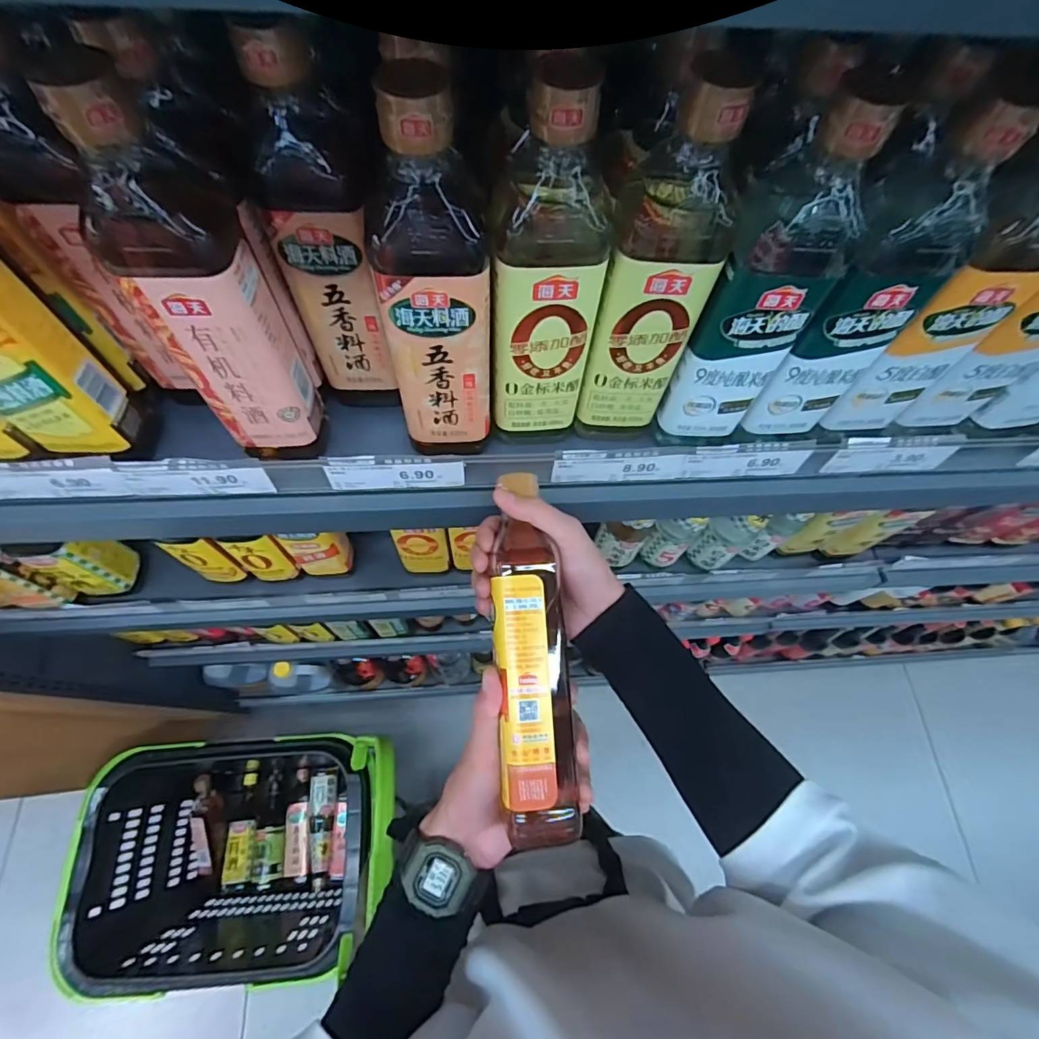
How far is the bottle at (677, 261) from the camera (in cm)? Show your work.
Endpoints: (710, 49), (638, 429)
True size ≈ 24.6 cm
Size in pixels = √((710 - 638)² + (429 - 49)²) = 387 px
Focal length ≈ 510 px
Distance from the camera = focal length · true size / size in pixels = 510 · 24.6 / 387 = 32.4 cm
